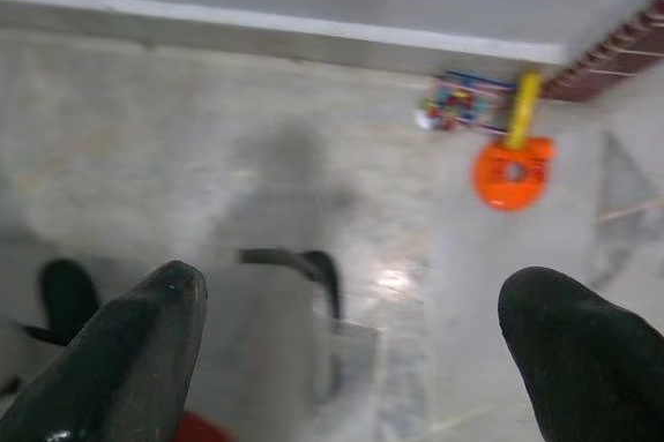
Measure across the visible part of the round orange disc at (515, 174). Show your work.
Actual size ~ 8.6 cm
Edge pixels: (474, 174), (546, 174)
Size in pixels = 546 - 474 = 72 px
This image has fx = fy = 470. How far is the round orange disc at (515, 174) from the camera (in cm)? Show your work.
Depth = focal length * actual size / size in pixels = 470 * 8.6 / 72 = 56.1 cm
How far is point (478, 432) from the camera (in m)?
0.61
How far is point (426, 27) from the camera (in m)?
0.49
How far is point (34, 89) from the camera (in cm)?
63.5
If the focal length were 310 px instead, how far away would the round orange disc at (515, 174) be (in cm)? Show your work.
Depth = focal length * actual size / size in pixels = 310 * 8.6 / 72 = 37.0 cm
